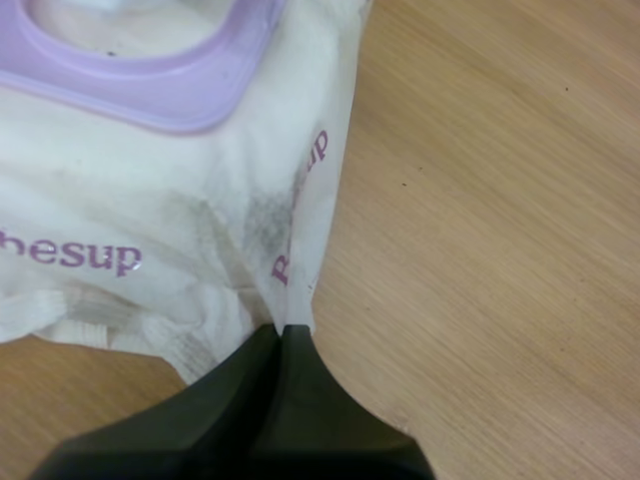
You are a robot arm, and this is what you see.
How much distance lies between the point at (x=552, y=163) and the point at (x=601, y=114), point to point?
[A] 4.1 cm
[B] 25.8 cm
[C] 7.6 cm
[D] 14.0 cm
Answer:
C
Say the depth of the point at (x=552, y=163).
[A] 23.1 cm
[B] 10.6 cm
Answer:
A
distance the point at (x=100, y=390) and the point at (x=159, y=348)
[A] 2.4 cm
[B] 3.9 cm
Answer:
A
What is the depth value of the point at (x=100, y=390)?
[A] 13.8 cm
[B] 26.8 cm
Answer:
A
how far away is the point at (x=467, y=398) from the camera in this shot
[A] 35.3 cm
[B] 76.7 cm
[C] 16.3 cm
[D] 7.5 cm
Answer:
C
